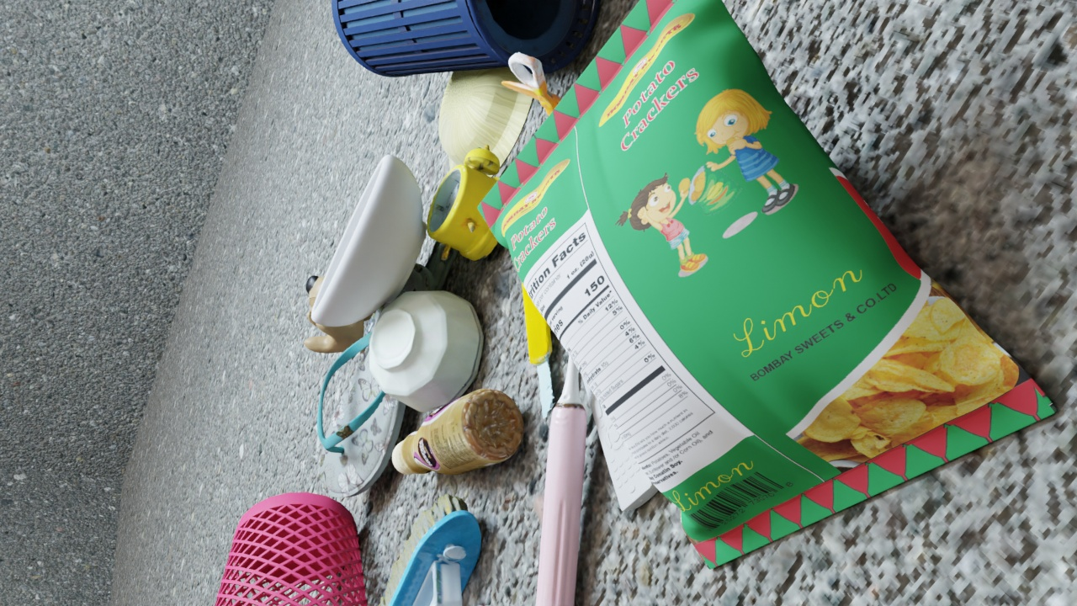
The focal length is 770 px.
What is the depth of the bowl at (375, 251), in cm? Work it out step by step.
Opposite edges: (406, 165), (326, 326)
True size ≈ 17.5 cm
Apparent size = √((406 − 326)² + (326 − 165)²) = 180 px
Distance from the camera = focal length × true size ÷ apparent size = 770 × 17.5 ÷ 180 = 74.9 cm
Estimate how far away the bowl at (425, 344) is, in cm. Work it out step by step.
Opposite edges: (425, 290), (425, 412)
True size ≈ 11.2 cm
Apparent size = 412 − 290 = 122 px
Distance from the camera = focal length × true size ÷ apparent size = 770 × 11.2 ÷ 122 = 70.7 cm
